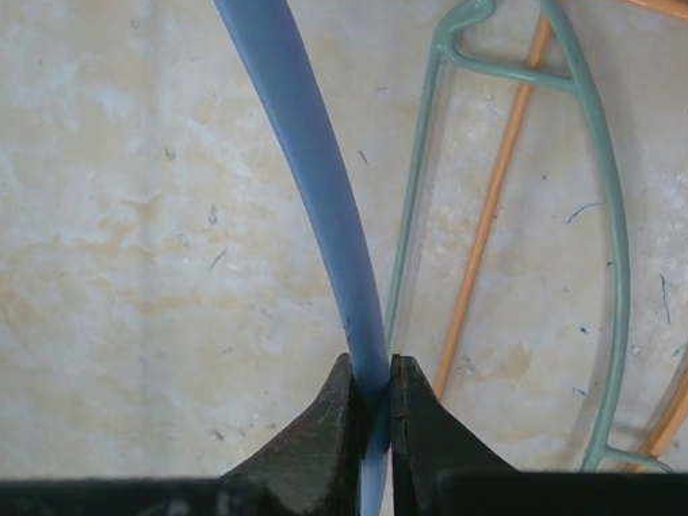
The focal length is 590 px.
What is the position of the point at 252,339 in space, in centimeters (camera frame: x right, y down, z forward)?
(-5.1, 4.7, 33.8)

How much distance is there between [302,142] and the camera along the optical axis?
0.095m

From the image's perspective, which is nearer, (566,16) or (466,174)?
(566,16)

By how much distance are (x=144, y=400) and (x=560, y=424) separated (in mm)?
257

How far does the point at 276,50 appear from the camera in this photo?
3.55 inches

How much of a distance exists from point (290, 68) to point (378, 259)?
0.674ft

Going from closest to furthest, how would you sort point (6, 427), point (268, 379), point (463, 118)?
1. point (463, 118)
2. point (268, 379)
3. point (6, 427)

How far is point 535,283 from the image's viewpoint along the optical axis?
0.269 metres

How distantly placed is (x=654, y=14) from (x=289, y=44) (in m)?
0.191

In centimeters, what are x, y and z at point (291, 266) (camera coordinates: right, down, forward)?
(-2.6, 0.5, 31.2)

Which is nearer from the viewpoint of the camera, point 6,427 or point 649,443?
point 649,443

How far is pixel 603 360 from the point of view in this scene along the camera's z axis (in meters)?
0.270

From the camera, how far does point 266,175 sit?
0.983 feet

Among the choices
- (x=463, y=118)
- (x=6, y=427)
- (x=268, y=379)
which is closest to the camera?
(x=463, y=118)

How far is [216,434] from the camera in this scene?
37.3 centimetres

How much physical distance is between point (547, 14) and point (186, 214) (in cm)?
20.4

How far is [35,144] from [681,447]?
14.89 inches

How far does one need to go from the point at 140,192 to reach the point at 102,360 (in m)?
0.123

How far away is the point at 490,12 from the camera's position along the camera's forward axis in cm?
23.5

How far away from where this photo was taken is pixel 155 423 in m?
0.388

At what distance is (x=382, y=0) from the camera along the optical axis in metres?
0.252

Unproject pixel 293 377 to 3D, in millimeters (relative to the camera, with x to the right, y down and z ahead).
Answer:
(-28, 68, 337)

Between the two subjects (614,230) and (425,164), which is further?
(425,164)
